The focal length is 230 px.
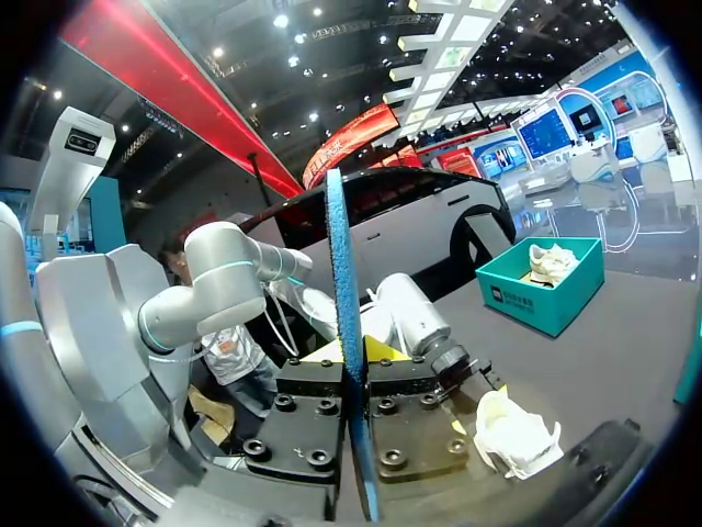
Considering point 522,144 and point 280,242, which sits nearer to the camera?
point 280,242

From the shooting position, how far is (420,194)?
271.7 centimetres

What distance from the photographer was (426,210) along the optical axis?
104.65 inches

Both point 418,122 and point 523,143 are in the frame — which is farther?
point 418,122

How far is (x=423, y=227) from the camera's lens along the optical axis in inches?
105.38

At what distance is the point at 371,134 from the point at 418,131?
2053 millimetres

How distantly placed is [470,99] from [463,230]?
22.763 feet

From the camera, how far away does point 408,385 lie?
75mm

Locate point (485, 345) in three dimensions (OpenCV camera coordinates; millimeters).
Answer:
(364, 259, 544)

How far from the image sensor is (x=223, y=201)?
19.070 ft

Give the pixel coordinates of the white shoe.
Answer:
(516,434)

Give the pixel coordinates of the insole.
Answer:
(342, 298)

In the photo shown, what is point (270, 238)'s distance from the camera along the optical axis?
2.677 metres

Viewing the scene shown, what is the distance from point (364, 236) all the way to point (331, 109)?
5.223m

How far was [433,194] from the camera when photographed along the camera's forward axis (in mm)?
2652

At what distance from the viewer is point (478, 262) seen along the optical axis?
2.807m

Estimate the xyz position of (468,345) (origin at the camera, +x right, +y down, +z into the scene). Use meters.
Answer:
(0.331, 0.270, 0.586)

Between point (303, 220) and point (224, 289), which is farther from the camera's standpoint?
point (303, 220)

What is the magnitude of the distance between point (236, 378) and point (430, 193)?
2.716 meters
